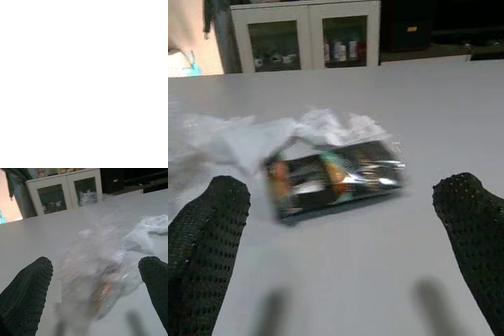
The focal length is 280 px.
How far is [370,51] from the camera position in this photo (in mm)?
1328

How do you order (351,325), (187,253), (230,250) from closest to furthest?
1. (187,253)
2. (230,250)
3. (351,325)

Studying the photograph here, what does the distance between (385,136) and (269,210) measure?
0.145 m

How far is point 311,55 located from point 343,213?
1219 millimetres

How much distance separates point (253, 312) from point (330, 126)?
0.189 metres

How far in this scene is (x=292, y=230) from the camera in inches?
7.48

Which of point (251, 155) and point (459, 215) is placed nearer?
point (459, 215)

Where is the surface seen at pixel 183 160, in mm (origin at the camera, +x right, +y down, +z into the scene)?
(-133, -7, 243)

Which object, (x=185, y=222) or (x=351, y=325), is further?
(x=351, y=325)

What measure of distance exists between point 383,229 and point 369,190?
1.27 inches

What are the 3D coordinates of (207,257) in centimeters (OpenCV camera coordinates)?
(-3.1, 2.2, 6.8)

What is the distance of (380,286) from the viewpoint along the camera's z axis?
147mm

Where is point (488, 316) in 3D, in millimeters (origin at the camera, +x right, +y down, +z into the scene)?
(40, 39, 77)

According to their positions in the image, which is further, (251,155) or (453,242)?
(251,155)

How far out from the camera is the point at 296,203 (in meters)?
0.195

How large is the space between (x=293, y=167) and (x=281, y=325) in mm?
103

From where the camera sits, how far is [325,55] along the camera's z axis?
52.34 inches

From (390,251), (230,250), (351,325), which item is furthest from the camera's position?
(390,251)

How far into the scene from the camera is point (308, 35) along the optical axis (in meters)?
1.241

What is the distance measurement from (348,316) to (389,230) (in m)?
0.064

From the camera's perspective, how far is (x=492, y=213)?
7.6 cm

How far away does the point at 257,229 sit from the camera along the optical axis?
19.2cm

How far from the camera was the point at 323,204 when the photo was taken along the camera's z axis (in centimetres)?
20.1
